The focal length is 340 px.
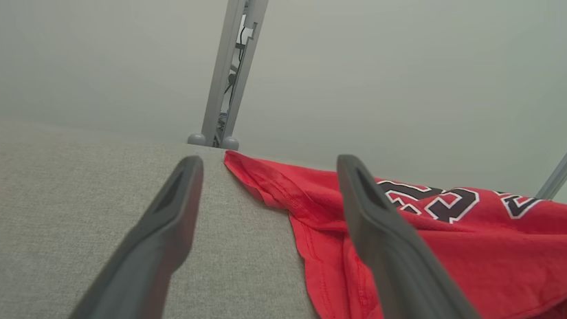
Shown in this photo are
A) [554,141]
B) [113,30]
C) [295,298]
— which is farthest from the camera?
[554,141]

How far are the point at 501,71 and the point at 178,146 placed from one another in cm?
79.8

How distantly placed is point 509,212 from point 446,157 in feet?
2.211

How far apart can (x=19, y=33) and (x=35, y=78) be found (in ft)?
0.279

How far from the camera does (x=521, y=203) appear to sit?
1.000 feet

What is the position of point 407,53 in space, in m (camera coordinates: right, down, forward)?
(0.277, -0.235, 0.748)

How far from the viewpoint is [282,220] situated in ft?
1.132

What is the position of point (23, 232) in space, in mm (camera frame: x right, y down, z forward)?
(-186, 53, 242)

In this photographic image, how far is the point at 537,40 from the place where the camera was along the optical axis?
800 mm

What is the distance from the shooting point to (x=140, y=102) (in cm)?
66.9

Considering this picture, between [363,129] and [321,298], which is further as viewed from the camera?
[363,129]

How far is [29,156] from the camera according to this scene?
0.321 m

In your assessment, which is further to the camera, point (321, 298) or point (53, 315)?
point (321, 298)

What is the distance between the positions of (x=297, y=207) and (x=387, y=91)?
53.6 centimetres

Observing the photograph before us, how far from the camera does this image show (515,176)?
3.352 ft

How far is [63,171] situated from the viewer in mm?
314

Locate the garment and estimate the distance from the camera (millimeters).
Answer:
[454,251], 284 millimeters

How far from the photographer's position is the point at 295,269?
0.961 ft
